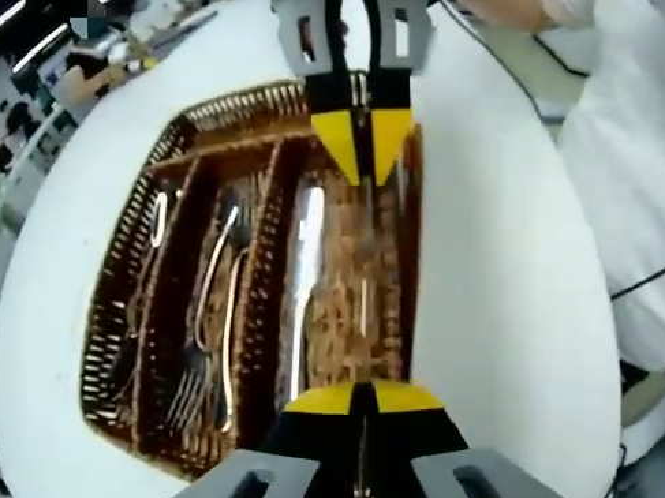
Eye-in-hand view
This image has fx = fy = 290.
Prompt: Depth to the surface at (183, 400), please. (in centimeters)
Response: 17.4 cm

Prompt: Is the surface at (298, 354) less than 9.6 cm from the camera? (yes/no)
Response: No

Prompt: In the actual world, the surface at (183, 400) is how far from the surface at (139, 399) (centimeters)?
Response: 3.8 cm

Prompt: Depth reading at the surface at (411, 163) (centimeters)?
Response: 23.7 cm

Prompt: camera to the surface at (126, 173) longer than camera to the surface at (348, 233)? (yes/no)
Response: Yes

